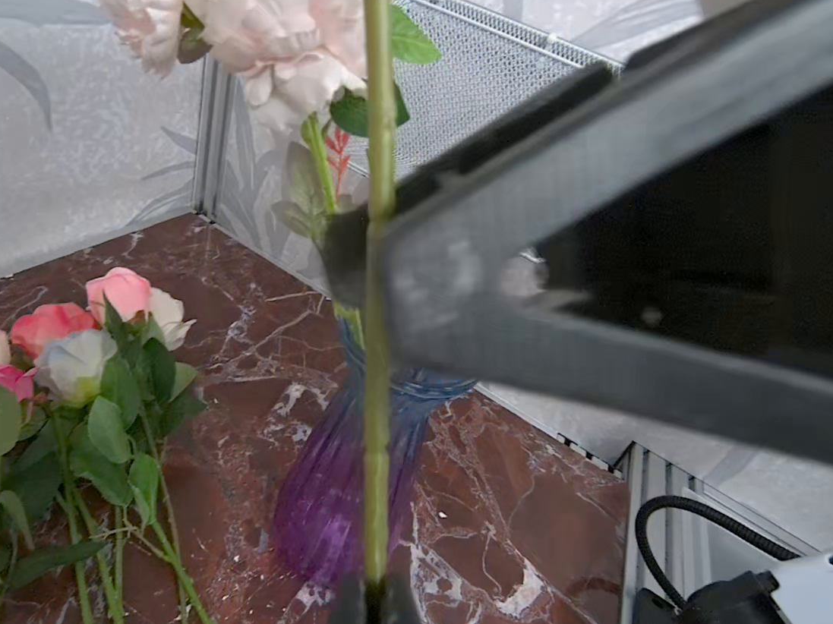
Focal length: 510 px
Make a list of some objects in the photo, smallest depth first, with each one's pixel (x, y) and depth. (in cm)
1. white rose: [72, 366], 41.6 cm
2. pink rose: [31, 332], 46.4 cm
3. pink rose: [128, 292], 46.5 cm
4. white rose: [166, 311], 51.6 cm

